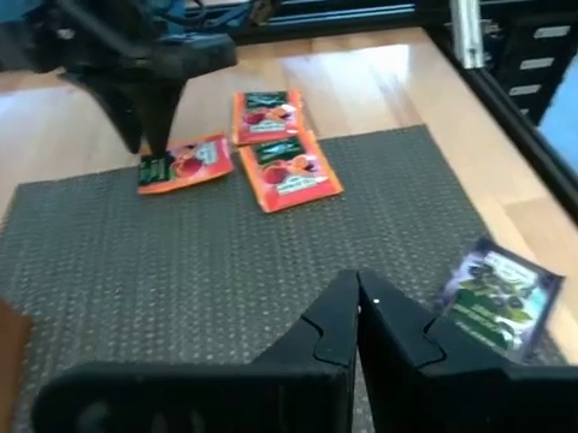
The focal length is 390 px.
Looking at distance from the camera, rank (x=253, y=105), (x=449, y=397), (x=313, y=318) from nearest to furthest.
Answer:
(x=449, y=397) → (x=313, y=318) → (x=253, y=105)

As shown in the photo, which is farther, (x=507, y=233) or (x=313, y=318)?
(x=507, y=233)

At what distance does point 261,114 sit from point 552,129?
1.609 meters

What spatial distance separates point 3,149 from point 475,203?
414 millimetres

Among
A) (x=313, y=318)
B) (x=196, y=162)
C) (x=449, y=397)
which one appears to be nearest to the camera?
(x=449, y=397)

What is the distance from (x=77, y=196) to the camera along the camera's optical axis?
1.078ft

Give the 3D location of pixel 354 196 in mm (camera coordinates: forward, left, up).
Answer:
(308, -53, 16)

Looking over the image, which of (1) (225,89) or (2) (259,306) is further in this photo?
(1) (225,89)

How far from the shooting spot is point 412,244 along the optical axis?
27.4cm

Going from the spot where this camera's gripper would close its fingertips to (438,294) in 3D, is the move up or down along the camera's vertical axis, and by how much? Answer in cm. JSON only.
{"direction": "down", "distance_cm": 3.1}

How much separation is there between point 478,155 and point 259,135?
195 mm

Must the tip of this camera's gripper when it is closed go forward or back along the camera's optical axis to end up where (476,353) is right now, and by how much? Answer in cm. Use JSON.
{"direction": "back", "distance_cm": 4.9}

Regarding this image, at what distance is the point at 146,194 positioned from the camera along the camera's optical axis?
32.4cm

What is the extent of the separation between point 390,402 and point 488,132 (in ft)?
1.107

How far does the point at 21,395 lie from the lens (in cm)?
23.1

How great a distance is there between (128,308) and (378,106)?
0.283 m

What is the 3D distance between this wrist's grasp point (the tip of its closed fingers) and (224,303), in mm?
165

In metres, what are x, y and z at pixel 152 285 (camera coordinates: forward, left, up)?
(0.270, 0.091, -0.047)

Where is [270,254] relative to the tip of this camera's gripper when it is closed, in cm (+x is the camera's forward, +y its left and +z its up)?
(17.0, 3.2, -0.7)

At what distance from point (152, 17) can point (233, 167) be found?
12.6 centimetres

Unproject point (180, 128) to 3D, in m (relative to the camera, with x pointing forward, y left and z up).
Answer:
(0.376, 0.101, 0.083)

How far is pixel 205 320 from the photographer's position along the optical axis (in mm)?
251

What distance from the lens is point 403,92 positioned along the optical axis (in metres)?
0.394

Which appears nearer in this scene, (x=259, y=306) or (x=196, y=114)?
(x=259, y=306)

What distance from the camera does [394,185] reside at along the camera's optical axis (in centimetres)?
31.2

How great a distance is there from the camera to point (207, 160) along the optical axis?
1.114 ft

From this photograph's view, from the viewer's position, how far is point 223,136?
0.359 metres
